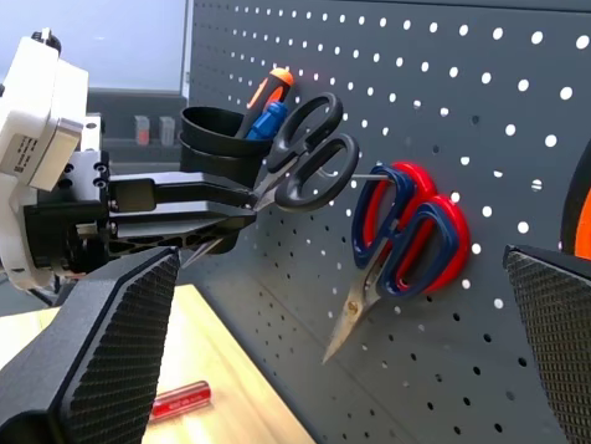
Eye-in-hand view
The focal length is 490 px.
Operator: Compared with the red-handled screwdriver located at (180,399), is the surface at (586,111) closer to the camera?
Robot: Yes.
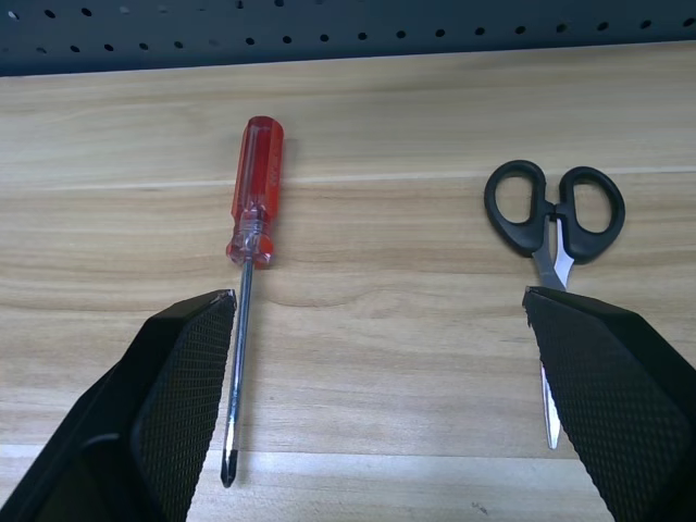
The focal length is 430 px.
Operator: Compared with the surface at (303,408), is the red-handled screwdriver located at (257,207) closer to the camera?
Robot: No.
